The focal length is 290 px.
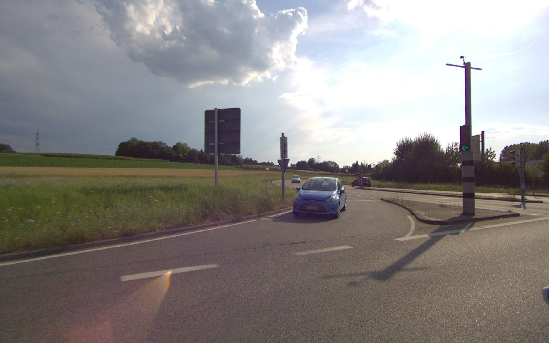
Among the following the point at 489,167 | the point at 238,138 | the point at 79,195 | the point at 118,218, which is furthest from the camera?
the point at 489,167

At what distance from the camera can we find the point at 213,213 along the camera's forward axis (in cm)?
935

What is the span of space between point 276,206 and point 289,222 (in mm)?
3486

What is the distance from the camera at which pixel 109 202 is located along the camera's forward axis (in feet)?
31.8

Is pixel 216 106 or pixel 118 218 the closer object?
pixel 118 218

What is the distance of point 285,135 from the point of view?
15384 mm

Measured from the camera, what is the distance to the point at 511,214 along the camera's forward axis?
37.8ft

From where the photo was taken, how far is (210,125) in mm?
16810

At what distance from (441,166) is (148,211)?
50840 mm

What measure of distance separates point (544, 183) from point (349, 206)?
41120 millimetres

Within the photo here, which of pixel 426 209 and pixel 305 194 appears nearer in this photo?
pixel 305 194

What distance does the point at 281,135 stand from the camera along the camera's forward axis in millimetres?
15217

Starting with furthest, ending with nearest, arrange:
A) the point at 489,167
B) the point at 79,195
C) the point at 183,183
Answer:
1. the point at 489,167
2. the point at 183,183
3. the point at 79,195

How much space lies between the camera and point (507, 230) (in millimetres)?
8090

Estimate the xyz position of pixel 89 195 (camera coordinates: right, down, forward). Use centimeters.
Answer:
(-622, 79, 975)

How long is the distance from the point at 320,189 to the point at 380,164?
5649cm

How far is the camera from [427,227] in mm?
8524

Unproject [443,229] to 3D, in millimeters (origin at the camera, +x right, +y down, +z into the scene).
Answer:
(4761, 1575, 8130)

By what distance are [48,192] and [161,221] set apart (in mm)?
4504

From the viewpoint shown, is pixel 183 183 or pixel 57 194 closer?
pixel 57 194

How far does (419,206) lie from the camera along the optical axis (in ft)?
42.7

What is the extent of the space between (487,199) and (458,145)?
8.79 metres

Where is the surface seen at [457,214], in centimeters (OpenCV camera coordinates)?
(661, 150, 1041)
